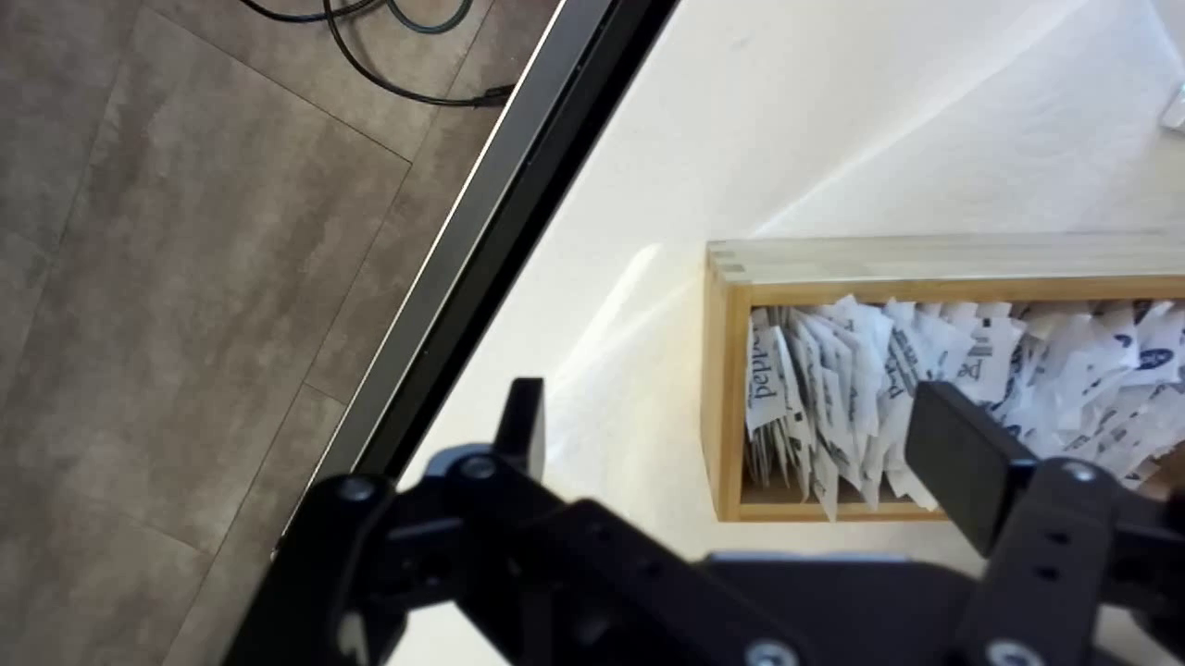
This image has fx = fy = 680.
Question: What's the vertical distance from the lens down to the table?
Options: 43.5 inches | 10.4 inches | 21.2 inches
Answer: 10.4 inches

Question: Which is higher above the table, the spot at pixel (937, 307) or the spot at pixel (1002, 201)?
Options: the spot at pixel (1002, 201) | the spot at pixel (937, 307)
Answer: the spot at pixel (937, 307)

